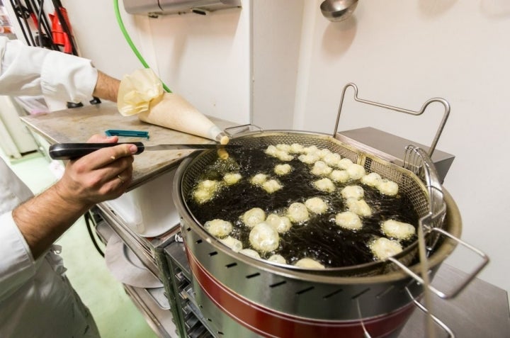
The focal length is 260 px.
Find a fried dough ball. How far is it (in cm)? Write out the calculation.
Position in the image: (397, 229)
Edge pixels: (381, 226), (414, 233)
Span in pixels = √((414 − 381)² + (233 − 226)²) = 34 px
Actual span ≈ 5.6 cm
Depth = focal length × actual span / span in pixels = 260 × 5.6 / 34 = 42.8 cm
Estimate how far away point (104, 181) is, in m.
0.413
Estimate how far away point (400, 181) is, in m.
0.526
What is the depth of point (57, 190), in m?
0.435
